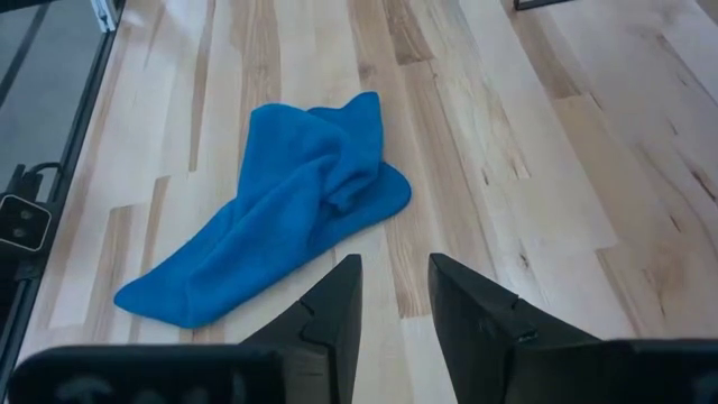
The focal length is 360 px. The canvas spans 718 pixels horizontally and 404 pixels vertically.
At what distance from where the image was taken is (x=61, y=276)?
1.085 ft

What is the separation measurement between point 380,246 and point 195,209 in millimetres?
181

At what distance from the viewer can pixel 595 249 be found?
279 millimetres

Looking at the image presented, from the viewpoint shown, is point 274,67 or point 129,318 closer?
point 129,318

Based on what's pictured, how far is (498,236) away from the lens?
0.966 ft

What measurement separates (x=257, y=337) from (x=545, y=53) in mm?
420

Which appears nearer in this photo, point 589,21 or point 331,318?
point 331,318

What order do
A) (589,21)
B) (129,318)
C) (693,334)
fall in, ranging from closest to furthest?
(693,334), (129,318), (589,21)

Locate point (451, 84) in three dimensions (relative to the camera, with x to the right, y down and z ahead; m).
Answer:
(0.094, -0.123, 0.375)

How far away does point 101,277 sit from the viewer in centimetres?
32.5

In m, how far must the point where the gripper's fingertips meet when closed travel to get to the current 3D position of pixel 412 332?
0.18

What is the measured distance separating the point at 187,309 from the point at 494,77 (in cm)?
35.6

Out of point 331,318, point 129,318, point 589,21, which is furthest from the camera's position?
point 589,21

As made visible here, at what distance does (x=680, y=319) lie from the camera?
0.817 ft

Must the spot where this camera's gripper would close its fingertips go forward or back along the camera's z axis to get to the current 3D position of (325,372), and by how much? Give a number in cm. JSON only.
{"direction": "back", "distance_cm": 5.5}

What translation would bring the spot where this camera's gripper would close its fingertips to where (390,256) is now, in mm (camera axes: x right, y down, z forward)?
(15, 24, 190)

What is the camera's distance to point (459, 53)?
394mm

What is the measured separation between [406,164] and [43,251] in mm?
350

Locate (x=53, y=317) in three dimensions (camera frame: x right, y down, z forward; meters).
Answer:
(-0.266, 0.098, 0.313)

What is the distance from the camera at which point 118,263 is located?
32.9 centimetres

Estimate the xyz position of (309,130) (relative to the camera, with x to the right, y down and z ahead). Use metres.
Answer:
(-0.046, -0.066, 0.328)

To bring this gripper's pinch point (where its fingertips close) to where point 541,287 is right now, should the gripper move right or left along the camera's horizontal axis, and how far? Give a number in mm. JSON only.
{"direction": "right", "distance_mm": 125}

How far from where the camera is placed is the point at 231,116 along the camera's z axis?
39.7cm

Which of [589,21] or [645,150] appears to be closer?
[645,150]

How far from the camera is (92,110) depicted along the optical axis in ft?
1.42

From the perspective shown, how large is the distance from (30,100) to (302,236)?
0.43 metres

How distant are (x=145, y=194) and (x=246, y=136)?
0.12 m
